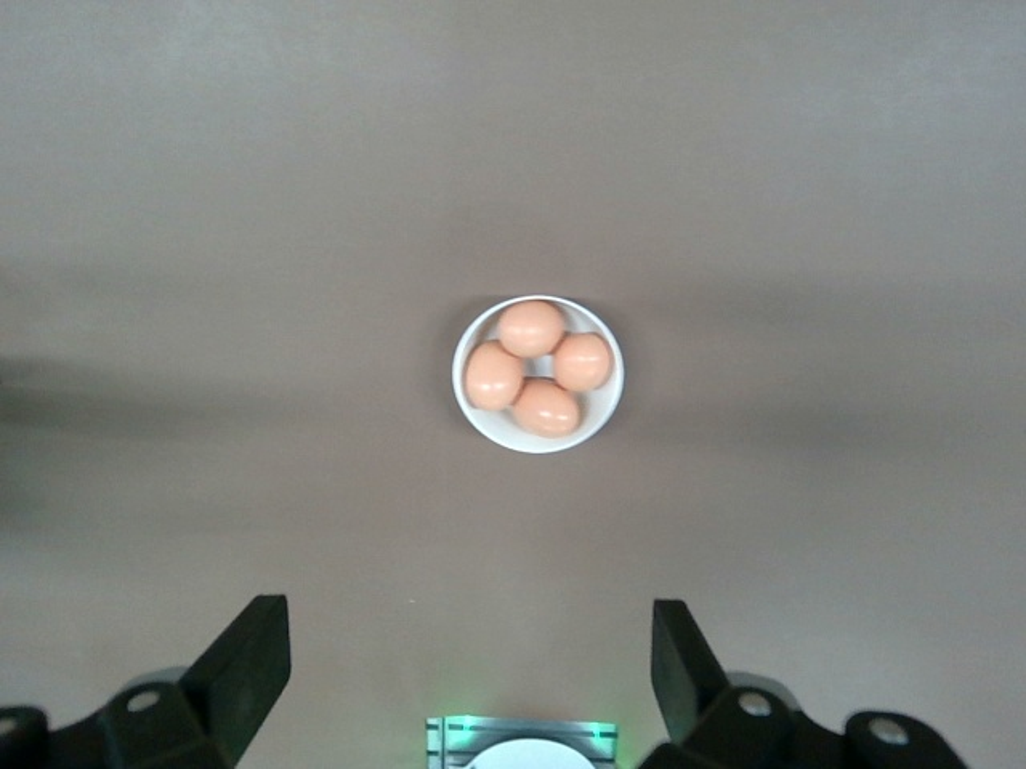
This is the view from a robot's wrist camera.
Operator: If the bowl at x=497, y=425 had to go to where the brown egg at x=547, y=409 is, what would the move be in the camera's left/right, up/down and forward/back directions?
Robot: 3.6 centimeters to the right; 1.3 centimeters up; 1.9 centimeters back.
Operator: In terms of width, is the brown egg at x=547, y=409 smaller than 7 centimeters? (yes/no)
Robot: Yes.
